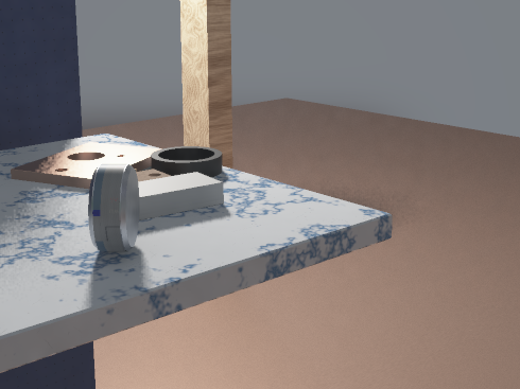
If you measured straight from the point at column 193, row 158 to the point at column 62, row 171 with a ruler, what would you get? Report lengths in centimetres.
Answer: 18.2 centimeters.
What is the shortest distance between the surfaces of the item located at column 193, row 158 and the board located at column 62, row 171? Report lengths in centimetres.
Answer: 1.2 centimeters.
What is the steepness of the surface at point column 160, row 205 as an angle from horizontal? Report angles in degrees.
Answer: 90°.
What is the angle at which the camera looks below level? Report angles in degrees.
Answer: 16°.
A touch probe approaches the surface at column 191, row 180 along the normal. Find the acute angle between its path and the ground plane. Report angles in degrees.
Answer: 90°.
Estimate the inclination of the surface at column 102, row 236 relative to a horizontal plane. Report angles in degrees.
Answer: 66°.
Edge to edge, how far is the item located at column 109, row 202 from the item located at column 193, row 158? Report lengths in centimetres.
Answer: 21.6 centimeters.
